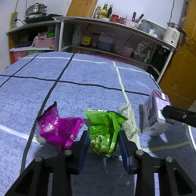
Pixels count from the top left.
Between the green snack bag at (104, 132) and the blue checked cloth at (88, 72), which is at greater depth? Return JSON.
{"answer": "blue checked cloth"}

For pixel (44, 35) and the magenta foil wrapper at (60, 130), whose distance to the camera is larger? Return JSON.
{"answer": "pixel (44, 35)"}

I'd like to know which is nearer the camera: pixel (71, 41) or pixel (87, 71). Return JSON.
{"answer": "pixel (87, 71)"}

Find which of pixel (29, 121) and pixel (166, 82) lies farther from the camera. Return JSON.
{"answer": "pixel (166, 82)"}

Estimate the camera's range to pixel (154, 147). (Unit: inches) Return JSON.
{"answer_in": 5.5}

